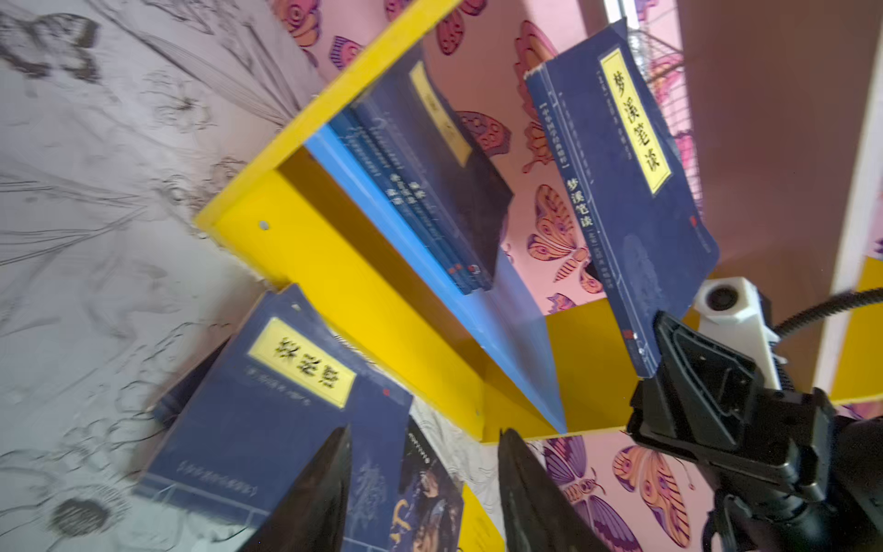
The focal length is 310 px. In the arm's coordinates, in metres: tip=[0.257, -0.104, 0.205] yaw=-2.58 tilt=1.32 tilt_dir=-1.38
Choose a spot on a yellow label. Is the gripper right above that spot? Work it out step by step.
Yellow label: pixel (283, 349)
Where the gripper would land: (156, 489)
Offset right in the picture ≈ 0.040 m
Offset up in the picture ≈ 0.088 m
Picture right, in the arm's axes = (cos(yaw), sin(yaw)) = (cos(-2.58), sin(-2.58)) = (-0.846, -0.533)
Picture up, in the arm's axes = (-sin(yaw), cos(yaw)) = (0.533, -0.846)
Move = offset right × picture right + offset up × picture up = 0.040 × (-0.846, -0.533) + 0.088 × (0.533, -0.846) = (0.013, -0.096) m
Goal = tip + move = (0.257, -0.104) + (0.013, -0.096) = (0.270, -0.200) m
Distance to move = √(0.013² + (-0.096)²) = 0.097 m
Lined up (within 0.02 m)? 0.097 ≥ 0.02, so no
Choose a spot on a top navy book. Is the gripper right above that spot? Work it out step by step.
Top navy book: pixel (470, 194)
Where the gripper would land: (156, 489)
Offset right in the picture ≈ 0.096 m
Offset up in the picture ≈ 0.216 m
Picture right, in the arm's axes = (cos(yaw), sin(yaw)) = (cos(-2.58), sin(-2.58)) = (-0.846, -0.533)
Picture up, in the arm's axes = (-sin(yaw), cos(yaw)) = (0.533, -0.846)
Move = offset right × picture right + offset up × picture up = 0.096 × (-0.846, -0.533) + 0.216 × (0.533, -0.846) = (0.034, -0.234) m
Goal = tip + move = (0.257, -0.104) + (0.034, -0.234) = (0.291, -0.338) m
Distance to move = √(0.034² + (-0.234)²) = 0.236 m
Lined up (within 0.02 m)? 0.236 ≥ 0.02, so no
